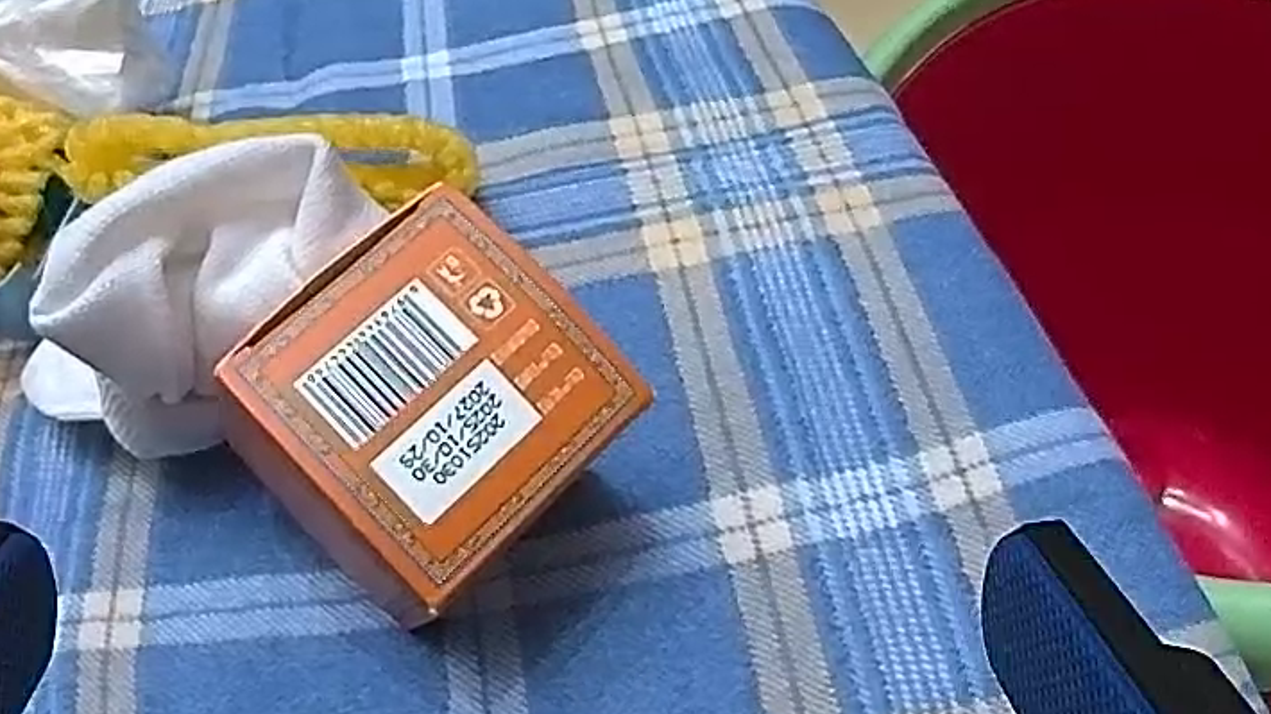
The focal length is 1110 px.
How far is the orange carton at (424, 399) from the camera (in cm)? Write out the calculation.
Actual span ≈ 4.4 cm
Edges: (308, 283), (540, 515)
Apparent span = √((540 − 308)² + (515 − 283)²) = 328 px
Depth = focal length × actual span / apparent span = 1110 × 4.4 / 328 = 14.9 cm
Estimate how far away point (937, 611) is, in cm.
16.0
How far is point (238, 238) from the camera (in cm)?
17.1
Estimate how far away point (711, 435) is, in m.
0.19
